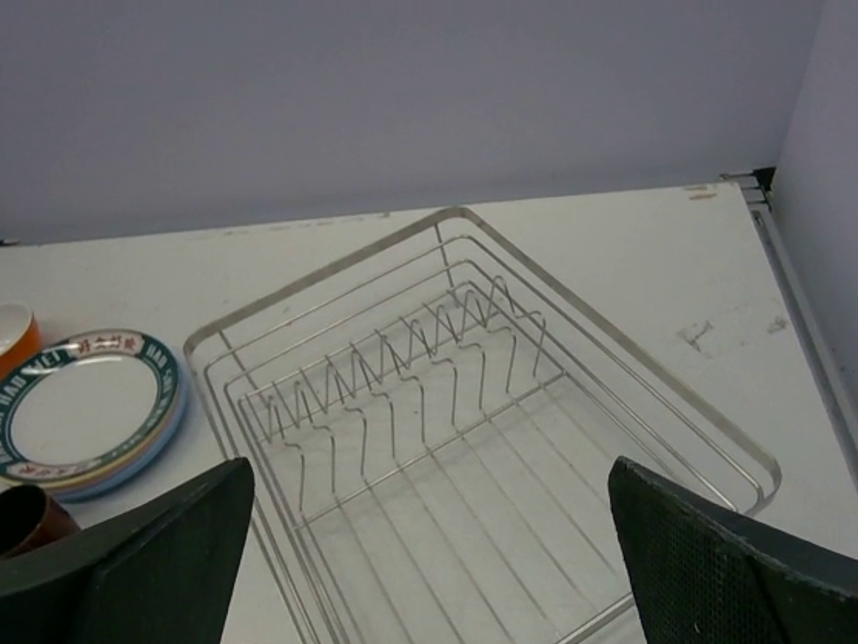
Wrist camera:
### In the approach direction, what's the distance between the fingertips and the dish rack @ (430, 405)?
0.273 metres

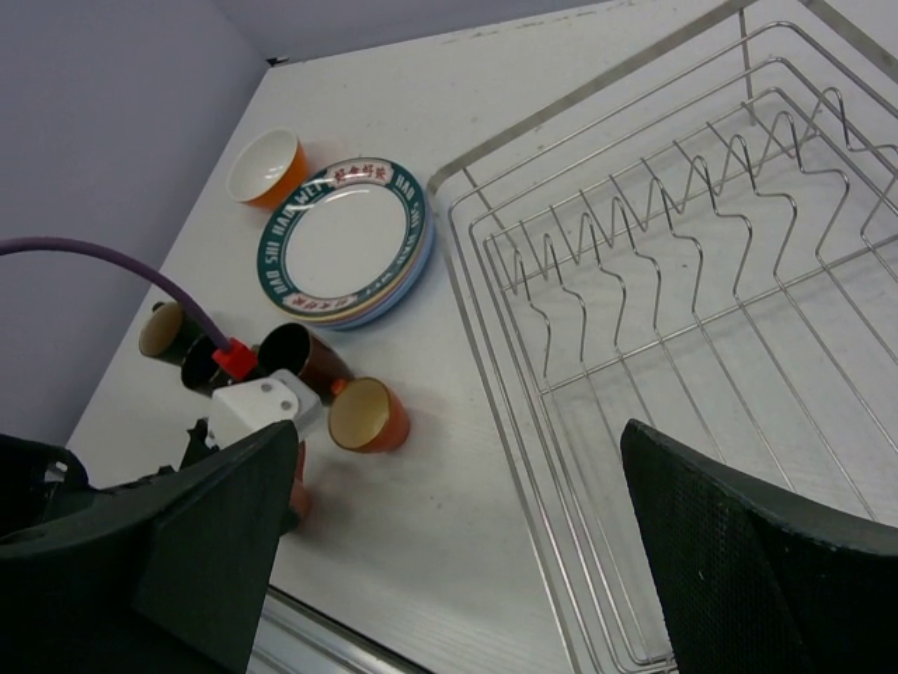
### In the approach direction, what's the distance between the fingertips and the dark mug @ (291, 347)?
0.248 metres

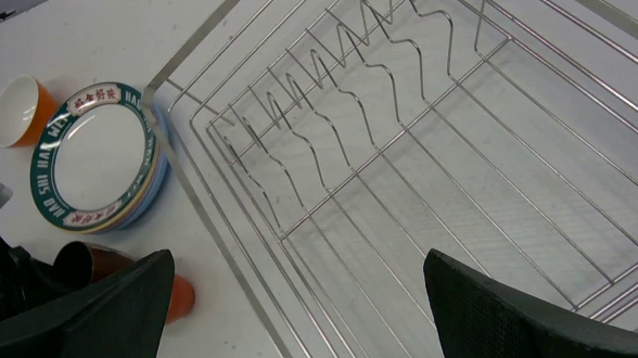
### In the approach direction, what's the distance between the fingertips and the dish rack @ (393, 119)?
0.239 metres

